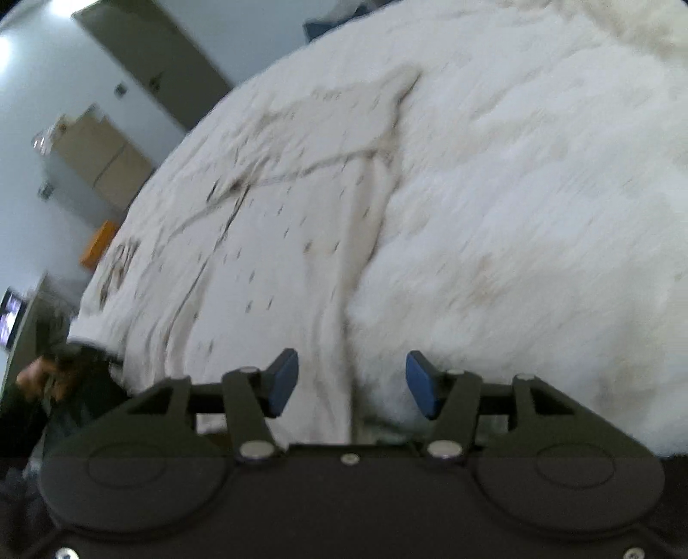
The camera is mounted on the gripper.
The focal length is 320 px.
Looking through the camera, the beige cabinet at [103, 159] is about 129.3 centimeters away.
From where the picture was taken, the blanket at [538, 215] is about 17.5 centimeters away.
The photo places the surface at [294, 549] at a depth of 3.5 centimeters.
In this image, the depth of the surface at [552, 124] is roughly 21.8 centimeters.
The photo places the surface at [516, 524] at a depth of 3.6 centimeters.
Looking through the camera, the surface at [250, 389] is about 8.7 centimeters away.
